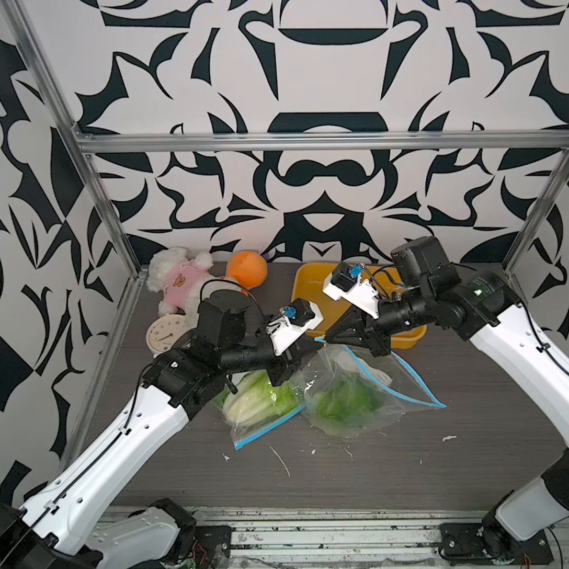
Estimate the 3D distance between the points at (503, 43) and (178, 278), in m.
0.93
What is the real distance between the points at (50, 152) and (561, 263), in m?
1.28
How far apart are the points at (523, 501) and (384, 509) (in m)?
0.30
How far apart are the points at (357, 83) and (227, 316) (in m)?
0.65
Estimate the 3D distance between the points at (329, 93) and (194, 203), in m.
0.46
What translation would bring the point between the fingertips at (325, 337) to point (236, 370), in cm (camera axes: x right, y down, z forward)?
-13.4, 4.2, -8.2
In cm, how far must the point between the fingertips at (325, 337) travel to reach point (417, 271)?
19.4
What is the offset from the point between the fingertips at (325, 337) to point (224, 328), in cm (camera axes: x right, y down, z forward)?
-14.1, -2.2, -13.5
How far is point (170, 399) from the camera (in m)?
0.48
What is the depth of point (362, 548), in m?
0.76
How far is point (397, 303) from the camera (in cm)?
58.3
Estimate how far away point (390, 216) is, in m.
1.15
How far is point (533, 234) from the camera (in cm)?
116.2
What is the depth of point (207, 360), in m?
0.54
